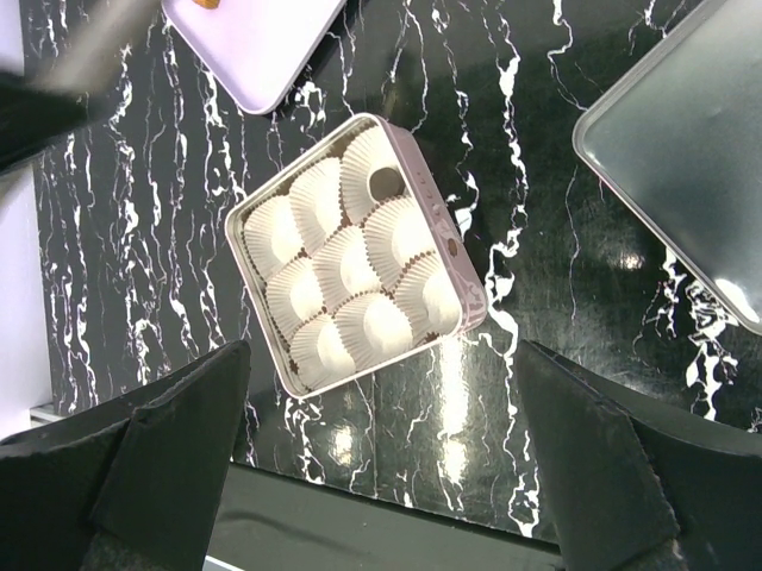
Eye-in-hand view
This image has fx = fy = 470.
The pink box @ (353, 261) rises 0.055 meters from the work surface.
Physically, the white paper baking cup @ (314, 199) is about 0.073 meters in length.
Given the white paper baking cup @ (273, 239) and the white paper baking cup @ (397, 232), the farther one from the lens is the white paper baking cup @ (273, 239).
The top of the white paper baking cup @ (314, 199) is 0.032 meters above the work surface.
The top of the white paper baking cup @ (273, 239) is 0.036 meters above the work surface.
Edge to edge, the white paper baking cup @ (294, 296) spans 0.056 meters.
